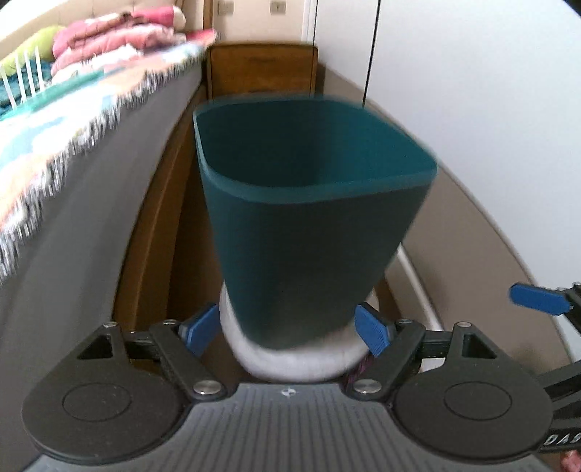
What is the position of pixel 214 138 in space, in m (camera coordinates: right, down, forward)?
(-0.089, -0.124, 0.306)

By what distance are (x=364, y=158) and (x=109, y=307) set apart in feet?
1.250

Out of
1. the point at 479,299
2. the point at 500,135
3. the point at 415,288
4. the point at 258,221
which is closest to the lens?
the point at 258,221

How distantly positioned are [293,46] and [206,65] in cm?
38.7

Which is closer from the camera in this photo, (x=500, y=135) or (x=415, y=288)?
(x=500, y=135)

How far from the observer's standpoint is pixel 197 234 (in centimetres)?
72.5

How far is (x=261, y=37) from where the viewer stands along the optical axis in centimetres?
117.8

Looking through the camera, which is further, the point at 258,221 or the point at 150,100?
the point at 150,100

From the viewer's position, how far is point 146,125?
0.404 meters

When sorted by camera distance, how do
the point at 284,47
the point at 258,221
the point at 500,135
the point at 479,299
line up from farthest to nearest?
1. the point at 284,47
2. the point at 479,299
3. the point at 500,135
4. the point at 258,221

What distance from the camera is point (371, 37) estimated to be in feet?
1.919

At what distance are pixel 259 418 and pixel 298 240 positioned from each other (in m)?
0.155

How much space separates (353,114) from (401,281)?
0.424 meters

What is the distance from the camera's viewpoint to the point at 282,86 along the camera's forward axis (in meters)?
1.078

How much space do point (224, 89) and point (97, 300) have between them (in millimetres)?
1094

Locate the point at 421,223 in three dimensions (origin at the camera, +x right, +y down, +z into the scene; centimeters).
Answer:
(28.4, -3.6, 52.8)

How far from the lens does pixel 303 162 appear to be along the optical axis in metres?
0.390

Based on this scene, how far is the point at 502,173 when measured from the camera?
29.5 centimetres

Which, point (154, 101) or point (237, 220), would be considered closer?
point (237, 220)

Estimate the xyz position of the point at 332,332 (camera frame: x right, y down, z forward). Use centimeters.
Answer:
(6.8, 14.0, 39.1)

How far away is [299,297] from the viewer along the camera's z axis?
0.263 metres

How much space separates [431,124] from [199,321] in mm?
533

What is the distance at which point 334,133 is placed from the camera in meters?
0.360
